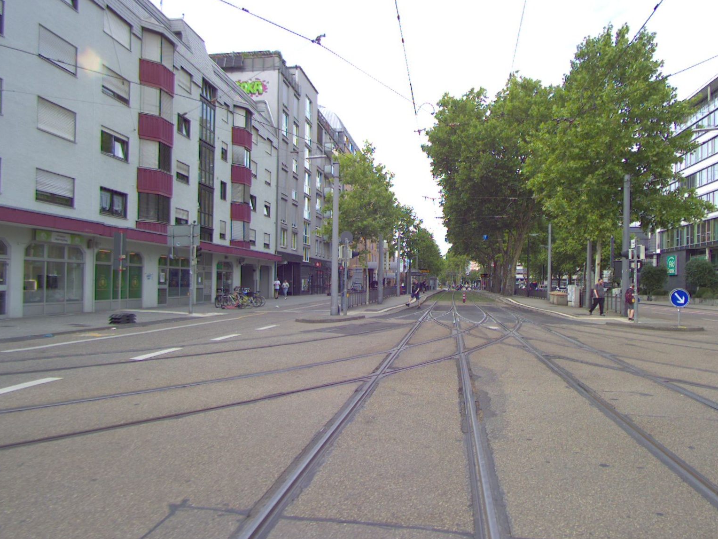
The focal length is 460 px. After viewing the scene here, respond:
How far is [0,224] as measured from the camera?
17440mm

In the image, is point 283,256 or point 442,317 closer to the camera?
point 442,317

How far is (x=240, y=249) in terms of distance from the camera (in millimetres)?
34550

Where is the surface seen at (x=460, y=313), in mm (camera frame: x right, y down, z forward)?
(4631, 1932, 20921)

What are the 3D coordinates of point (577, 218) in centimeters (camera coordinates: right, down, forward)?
(1257, -279, 2630)

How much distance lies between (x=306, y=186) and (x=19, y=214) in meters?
39.7

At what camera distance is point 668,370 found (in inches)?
306

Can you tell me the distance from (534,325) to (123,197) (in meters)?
20.5

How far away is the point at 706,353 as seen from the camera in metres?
9.76

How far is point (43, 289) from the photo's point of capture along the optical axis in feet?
63.0

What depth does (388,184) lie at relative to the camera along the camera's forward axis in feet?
92.6

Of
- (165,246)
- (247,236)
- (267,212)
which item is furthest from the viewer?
(267,212)

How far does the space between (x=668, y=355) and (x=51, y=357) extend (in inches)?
466

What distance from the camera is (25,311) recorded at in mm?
18342

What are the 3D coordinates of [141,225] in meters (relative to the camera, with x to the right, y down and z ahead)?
(-10.77, -2.06, 23.27)

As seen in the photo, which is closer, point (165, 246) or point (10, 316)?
point (10, 316)

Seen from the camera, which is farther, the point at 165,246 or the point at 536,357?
the point at 165,246

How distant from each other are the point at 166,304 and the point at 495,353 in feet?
67.1

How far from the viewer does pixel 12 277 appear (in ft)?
58.8

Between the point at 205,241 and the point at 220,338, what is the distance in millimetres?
19950

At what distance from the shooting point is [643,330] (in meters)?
14.6

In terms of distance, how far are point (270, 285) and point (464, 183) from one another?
65.9 ft

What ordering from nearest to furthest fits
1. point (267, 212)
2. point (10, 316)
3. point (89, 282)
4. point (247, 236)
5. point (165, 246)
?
point (10, 316) < point (89, 282) < point (165, 246) < point (247, 236) < point (267, 212)
